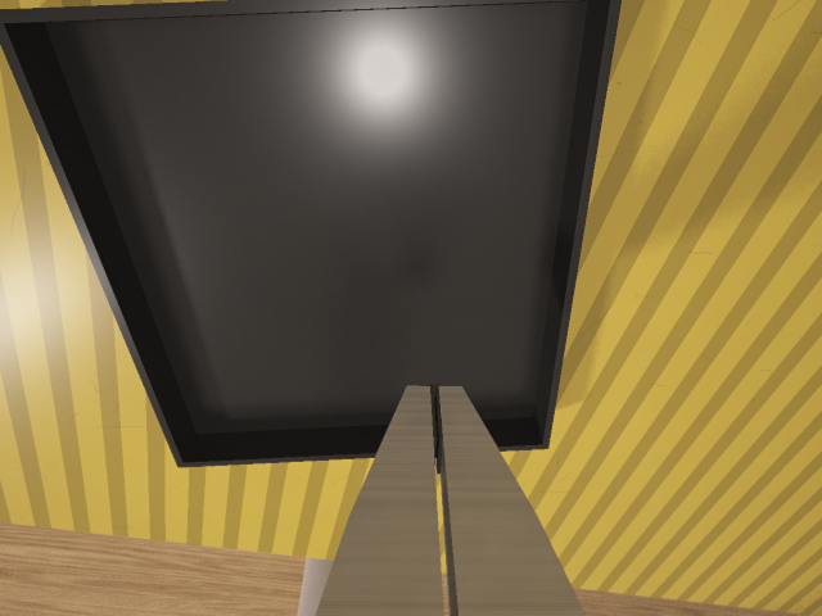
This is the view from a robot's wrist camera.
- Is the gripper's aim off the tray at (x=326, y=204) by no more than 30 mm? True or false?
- false
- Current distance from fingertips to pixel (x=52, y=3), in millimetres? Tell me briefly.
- Looks like 173 mm.
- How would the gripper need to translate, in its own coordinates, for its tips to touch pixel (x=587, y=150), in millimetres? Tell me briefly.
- Roughly 49 mm right, 76 mm up and 34 mm forward.
